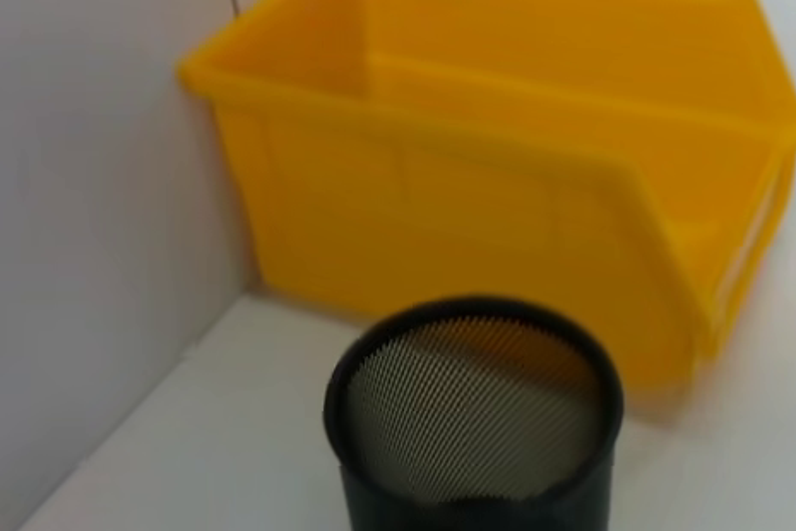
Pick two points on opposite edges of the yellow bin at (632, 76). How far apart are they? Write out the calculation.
True span ≈ 25.2 cm
Opposite edges: (197, 51), (782, 207)
Span in the image = √((782 - 197)² + (207 - 51)²) = 605 px
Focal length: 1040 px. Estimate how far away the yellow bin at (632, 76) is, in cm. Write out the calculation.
Distance = focal length × true span / span in the image = 1040 × 25.2 / 605 = 43.3 cm
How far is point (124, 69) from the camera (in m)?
0.383
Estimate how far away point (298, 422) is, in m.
0.430
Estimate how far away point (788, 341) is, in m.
0.440
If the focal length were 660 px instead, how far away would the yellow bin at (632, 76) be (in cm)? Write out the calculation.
Distance = focal length × true span / span in the image = 660 × 25.2 / 605 = 27.5 cm
